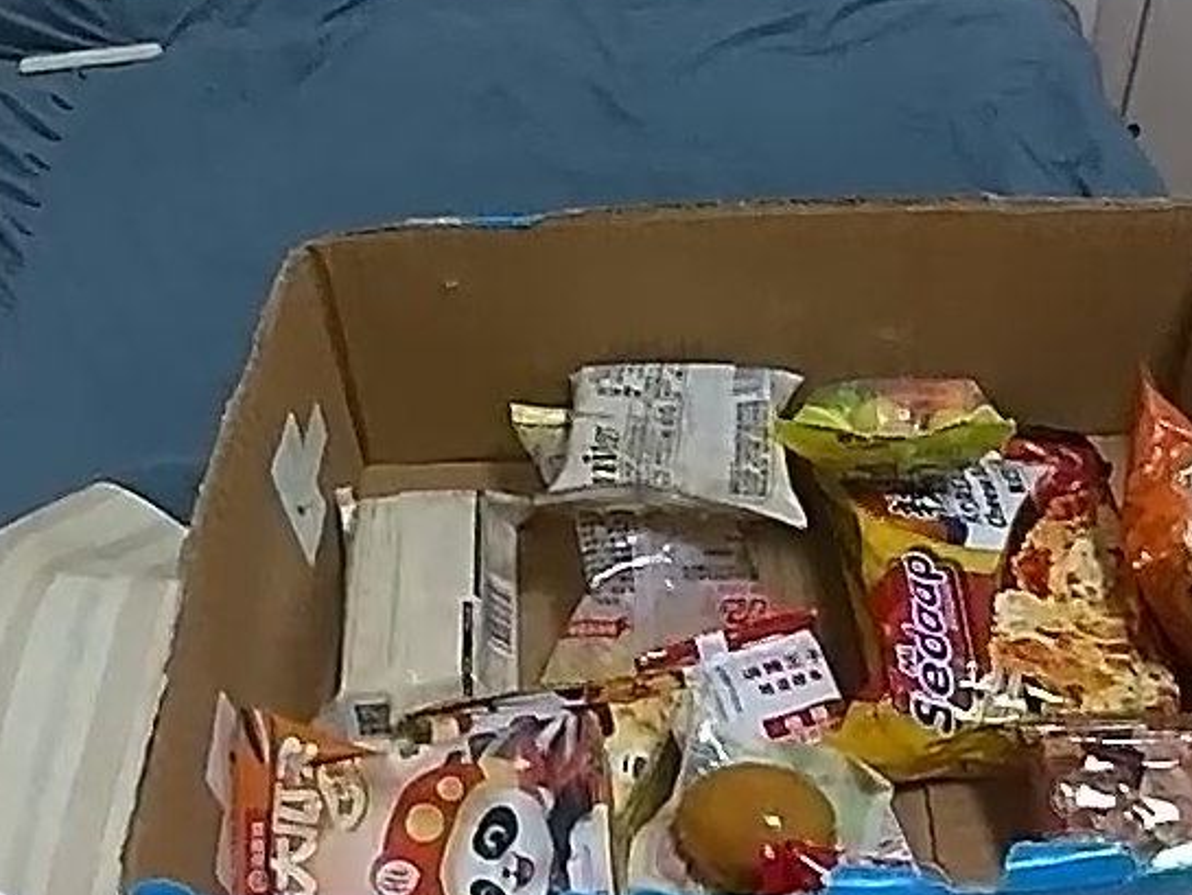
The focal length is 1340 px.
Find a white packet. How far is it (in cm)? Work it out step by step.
Location: (668, 429)
Opposite edges: (564, 422), (784, 447)
Apparent size = √((784 - 564)² + (447 - 422)²) = 221 px
True size ≈ 7.2 cm
Depth = focal length × true size / apparent size = 1340 × 7.2 / 221 = 43.7 cm
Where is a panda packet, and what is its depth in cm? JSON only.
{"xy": [423, 826], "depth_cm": 34.1}
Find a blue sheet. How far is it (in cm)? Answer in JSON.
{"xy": [582, 99], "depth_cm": 127.9}
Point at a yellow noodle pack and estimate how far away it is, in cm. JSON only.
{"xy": [924, 644], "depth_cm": 37.9}
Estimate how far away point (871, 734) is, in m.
0.374
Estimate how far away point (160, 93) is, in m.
1.298
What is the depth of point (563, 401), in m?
0.478
